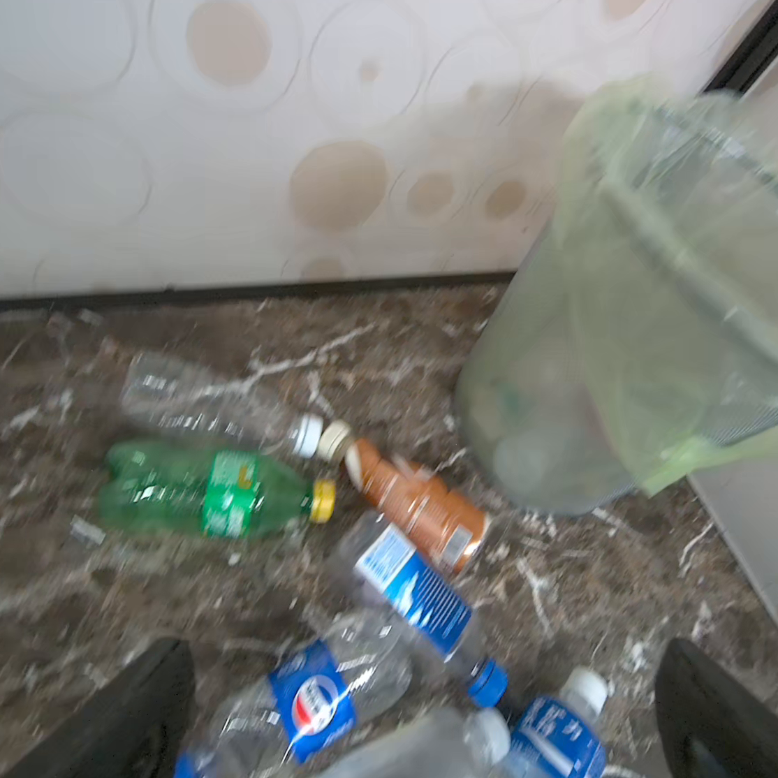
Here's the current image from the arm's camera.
If I want a cropped picture showing the brown bottle near (436, 514) without the green bottle near (230, 494), should I cut from the left or right side?
1: left 2: right

1

Would pushing the brown bottle near (436, 514) to the left, as seen from the camera, move it toward the green bottle near (230, 494)?
1: no 2: yes

2

